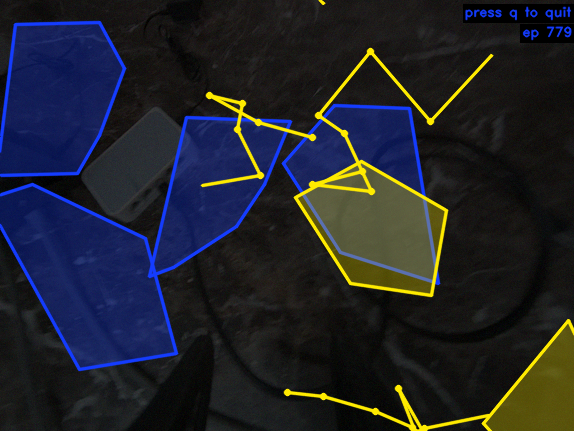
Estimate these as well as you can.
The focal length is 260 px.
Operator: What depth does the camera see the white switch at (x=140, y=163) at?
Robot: I'd say 25.7 cm.
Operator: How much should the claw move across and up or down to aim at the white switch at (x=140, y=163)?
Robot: 13.0 cm left and 0.2 cm up should do it.
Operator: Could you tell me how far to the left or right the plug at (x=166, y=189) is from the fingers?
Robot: Probably 10.1 cm left.
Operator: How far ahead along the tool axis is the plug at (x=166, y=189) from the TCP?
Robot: 16.6 cm ahead.
